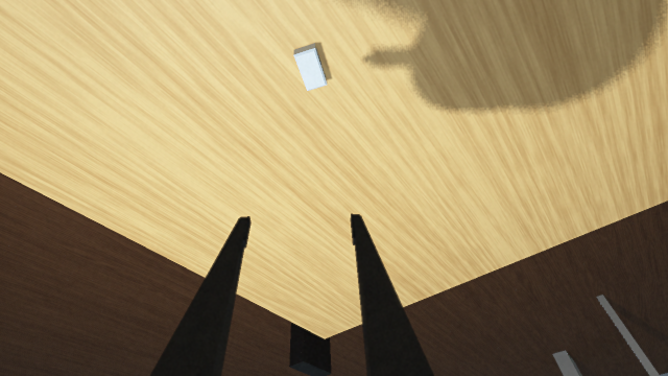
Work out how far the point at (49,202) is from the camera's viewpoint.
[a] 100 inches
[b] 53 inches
[b]
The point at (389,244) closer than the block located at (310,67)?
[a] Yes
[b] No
[b]
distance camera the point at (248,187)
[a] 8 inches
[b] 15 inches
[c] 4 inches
[b]
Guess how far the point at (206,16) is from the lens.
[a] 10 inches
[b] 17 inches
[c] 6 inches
[a]
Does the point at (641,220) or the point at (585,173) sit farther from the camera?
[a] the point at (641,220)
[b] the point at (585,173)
[a]
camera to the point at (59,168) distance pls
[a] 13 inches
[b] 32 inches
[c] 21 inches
[a]
